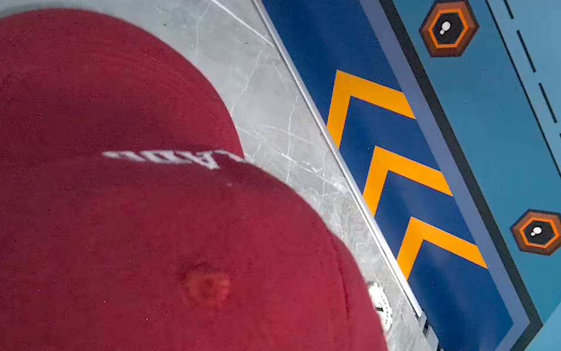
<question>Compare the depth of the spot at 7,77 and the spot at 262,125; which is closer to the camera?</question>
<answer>The spot at 7,77 is nearer the lens.</answer>
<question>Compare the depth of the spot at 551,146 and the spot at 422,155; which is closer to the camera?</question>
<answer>The spot at 551,146 is nearer the lens.</answer>
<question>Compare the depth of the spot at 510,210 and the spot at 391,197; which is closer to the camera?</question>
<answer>The spot at 510,210 is nearer the lens.</answer>
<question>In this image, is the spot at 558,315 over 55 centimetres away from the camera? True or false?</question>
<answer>false</answer>
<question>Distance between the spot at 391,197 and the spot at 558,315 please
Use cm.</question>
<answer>That's roughly 20.3 centimetres.</answer>
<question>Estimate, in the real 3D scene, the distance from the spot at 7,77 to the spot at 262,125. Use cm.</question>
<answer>Best guess: 15.8 centimetres.</answer>
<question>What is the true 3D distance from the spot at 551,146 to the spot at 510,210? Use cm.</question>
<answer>Around 6.6 centimetres.</answer>
